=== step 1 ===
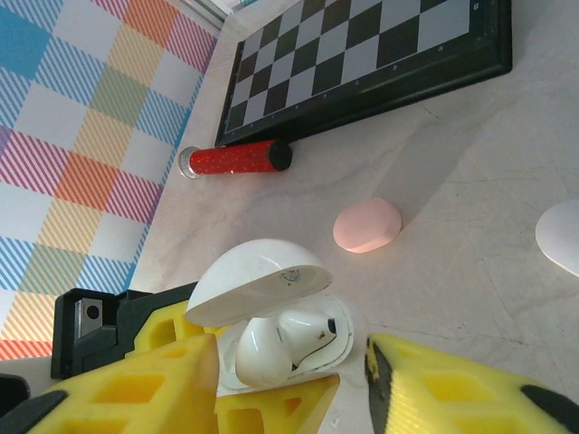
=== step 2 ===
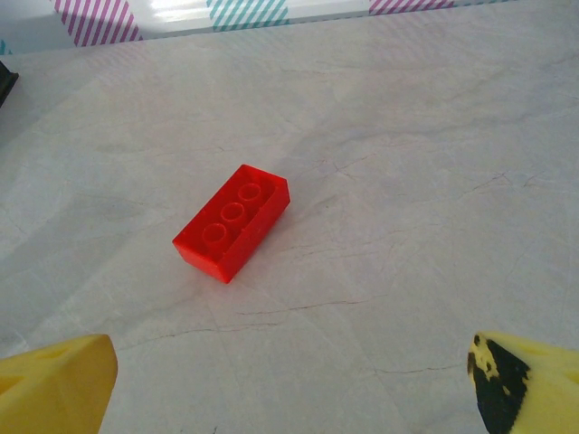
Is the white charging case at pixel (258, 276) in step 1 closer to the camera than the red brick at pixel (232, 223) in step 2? Yes.
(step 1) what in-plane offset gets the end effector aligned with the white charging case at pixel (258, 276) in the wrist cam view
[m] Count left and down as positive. [+0.009, -0.016]
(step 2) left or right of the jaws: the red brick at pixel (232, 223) left
